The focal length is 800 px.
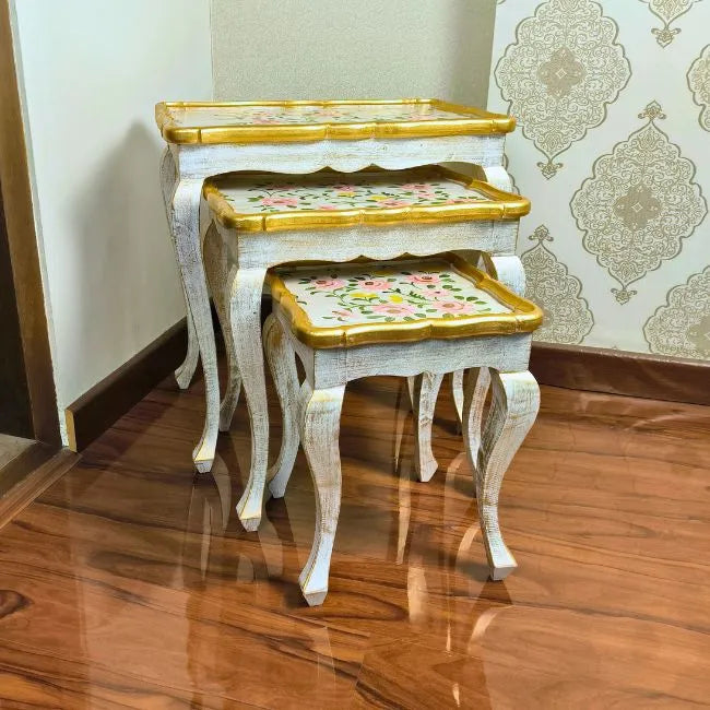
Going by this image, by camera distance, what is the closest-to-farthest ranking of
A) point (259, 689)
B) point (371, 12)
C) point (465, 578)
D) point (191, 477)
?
point (259, 689) < point (465, 578) < point (191, 477) < point (371, 12)

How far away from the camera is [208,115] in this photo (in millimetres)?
1366

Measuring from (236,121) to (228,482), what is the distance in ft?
1.98

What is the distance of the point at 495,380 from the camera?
3.49ft

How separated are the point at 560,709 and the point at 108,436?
0.95m

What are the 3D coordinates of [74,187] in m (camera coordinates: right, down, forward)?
(-0.48, -0.29, 1.38)

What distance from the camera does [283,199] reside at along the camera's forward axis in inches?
47.6

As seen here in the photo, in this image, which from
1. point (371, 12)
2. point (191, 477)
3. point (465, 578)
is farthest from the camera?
point (371, 12)

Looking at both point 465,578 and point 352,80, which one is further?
point 352,80

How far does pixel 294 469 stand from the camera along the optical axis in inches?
55.8

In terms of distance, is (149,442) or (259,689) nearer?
(259,689)

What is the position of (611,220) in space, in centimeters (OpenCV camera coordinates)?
(51, -27, 160)

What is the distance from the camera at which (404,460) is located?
1.46 meters

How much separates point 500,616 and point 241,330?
1.73ft

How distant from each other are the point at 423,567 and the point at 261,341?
42 centimetres

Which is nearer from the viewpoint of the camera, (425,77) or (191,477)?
(191,477)

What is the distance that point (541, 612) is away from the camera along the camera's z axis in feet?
3.56

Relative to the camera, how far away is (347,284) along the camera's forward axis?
1135 millimetres

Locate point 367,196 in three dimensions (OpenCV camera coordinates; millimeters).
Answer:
(20, -247, 1238)

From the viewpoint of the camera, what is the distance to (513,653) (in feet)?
3.32

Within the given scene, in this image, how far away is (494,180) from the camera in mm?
1292

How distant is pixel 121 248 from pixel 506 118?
776 mm

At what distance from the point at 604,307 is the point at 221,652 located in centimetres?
107
